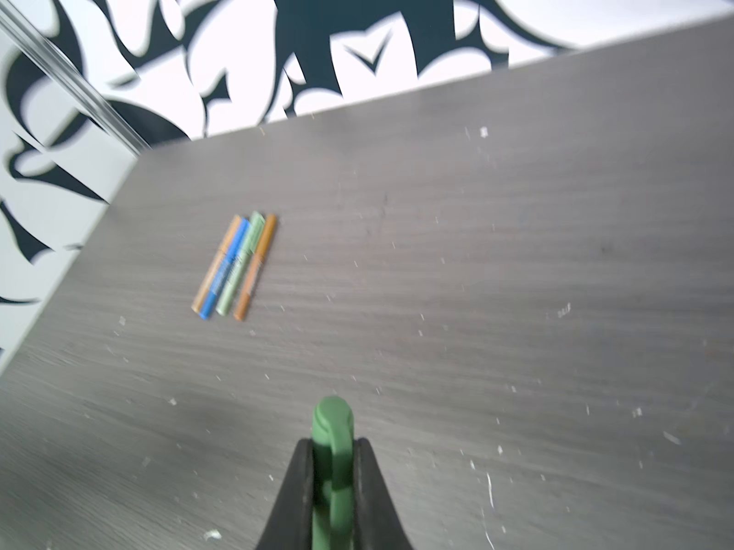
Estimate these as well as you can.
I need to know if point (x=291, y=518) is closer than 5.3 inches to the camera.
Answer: yes
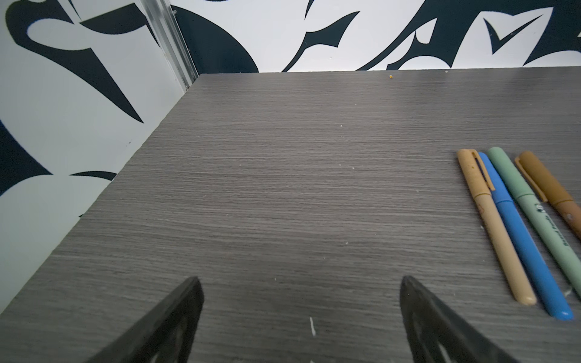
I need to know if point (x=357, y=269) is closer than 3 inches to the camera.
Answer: no
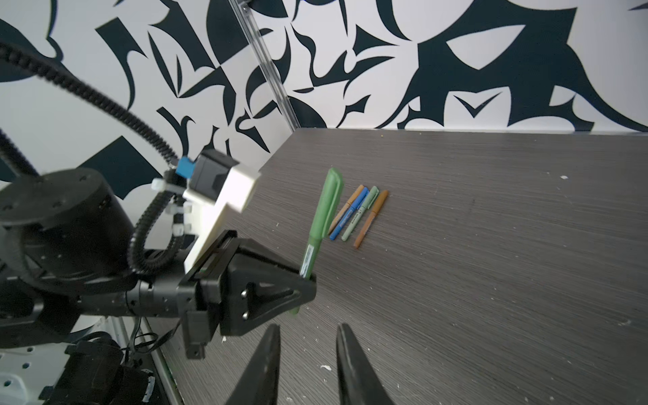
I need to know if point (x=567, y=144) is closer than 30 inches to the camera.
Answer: yes
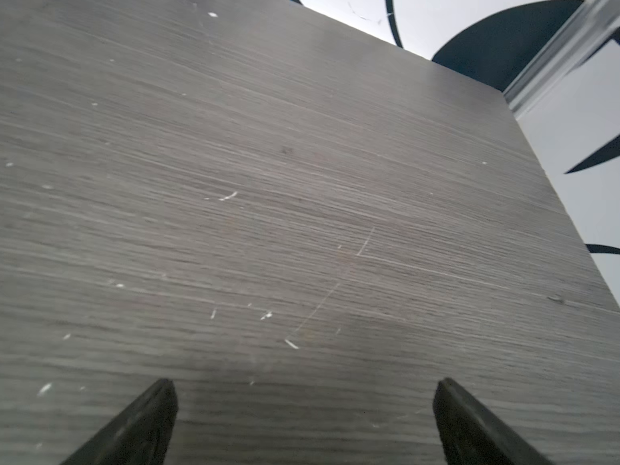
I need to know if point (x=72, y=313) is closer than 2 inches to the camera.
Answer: no
